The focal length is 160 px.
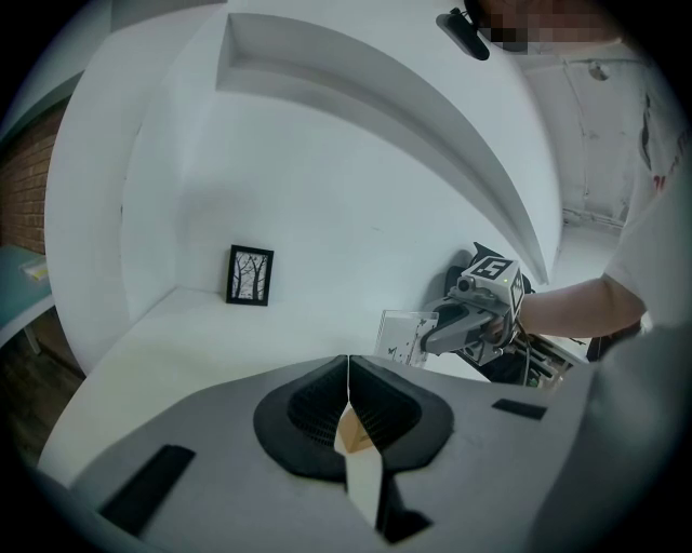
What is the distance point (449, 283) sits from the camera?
2.043 feet

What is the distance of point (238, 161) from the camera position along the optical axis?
31.5 centimetres

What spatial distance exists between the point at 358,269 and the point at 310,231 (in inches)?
7.60

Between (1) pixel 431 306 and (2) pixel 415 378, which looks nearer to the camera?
(2) pixel 415 378

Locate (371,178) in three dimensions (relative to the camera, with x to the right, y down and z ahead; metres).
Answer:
(0.074, -0.295, 0.449)

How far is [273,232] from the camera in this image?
0.404m

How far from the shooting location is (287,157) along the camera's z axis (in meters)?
0.354

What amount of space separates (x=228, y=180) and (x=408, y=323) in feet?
1.599

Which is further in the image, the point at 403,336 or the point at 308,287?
the point at 308,287

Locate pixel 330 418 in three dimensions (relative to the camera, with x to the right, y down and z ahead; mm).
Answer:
(-9, 81, 75)

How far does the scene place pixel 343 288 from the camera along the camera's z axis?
530 mm

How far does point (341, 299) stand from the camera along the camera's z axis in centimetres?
53.8

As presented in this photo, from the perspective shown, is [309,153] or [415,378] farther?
[309,153]

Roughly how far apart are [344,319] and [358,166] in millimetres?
496

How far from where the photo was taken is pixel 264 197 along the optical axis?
1.208 ft

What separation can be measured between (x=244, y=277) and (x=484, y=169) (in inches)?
40.05

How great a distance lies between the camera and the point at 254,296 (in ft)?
1.322
